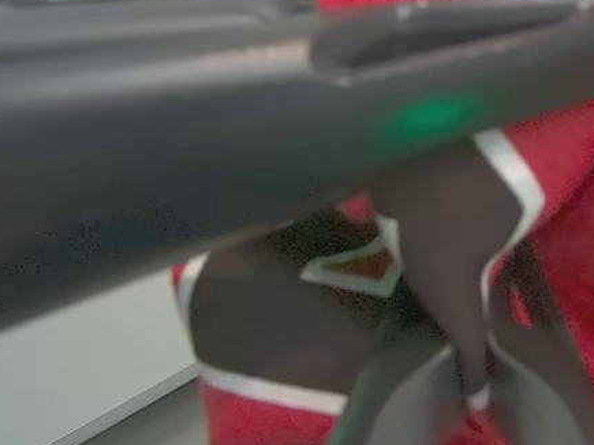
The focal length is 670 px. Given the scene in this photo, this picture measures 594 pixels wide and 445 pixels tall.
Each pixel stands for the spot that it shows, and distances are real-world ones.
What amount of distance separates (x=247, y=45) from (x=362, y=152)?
1.5 centimetres

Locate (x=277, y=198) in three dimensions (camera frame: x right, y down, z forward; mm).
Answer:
(-2, -2, 70)

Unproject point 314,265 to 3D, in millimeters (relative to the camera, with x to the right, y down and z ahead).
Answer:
(3, 6, 102)

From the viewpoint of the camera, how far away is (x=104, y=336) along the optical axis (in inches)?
24.50

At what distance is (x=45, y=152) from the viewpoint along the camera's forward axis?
6.4 centimetres

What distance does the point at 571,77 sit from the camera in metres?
0.074

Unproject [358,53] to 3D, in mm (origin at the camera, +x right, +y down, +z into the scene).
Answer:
(6, -17, 68)

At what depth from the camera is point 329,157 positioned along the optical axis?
69mm

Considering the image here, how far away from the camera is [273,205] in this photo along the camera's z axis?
0.071m

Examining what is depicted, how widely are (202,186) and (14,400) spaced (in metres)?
0.597

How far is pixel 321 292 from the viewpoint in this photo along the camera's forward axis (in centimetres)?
10.1

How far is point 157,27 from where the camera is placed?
2.81 inches

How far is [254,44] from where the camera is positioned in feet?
0.223

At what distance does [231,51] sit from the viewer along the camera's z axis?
6.7 centimetres
